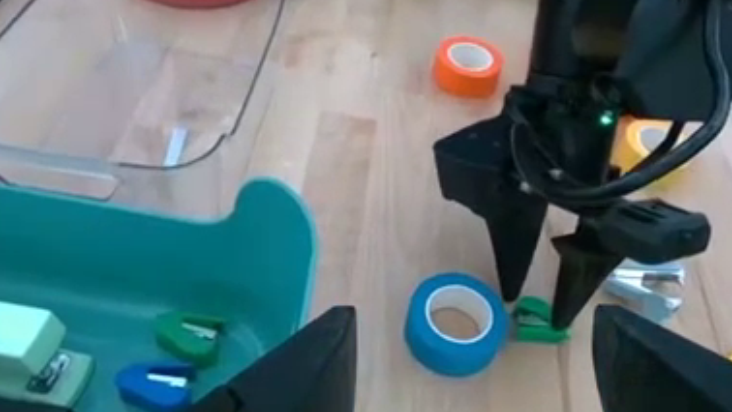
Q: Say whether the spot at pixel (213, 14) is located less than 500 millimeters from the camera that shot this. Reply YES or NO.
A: NO
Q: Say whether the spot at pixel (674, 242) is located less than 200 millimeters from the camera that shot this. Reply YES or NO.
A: NO
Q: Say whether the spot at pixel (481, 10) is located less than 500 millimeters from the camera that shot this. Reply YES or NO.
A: NO
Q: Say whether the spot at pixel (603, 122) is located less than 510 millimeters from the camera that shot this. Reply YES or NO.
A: YES
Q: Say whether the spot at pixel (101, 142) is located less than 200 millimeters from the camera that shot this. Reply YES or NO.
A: NO
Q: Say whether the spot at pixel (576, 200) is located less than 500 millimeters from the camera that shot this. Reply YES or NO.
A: YES
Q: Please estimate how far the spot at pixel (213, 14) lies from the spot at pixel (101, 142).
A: about 190 millimeters
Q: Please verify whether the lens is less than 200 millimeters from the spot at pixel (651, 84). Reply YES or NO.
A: NO
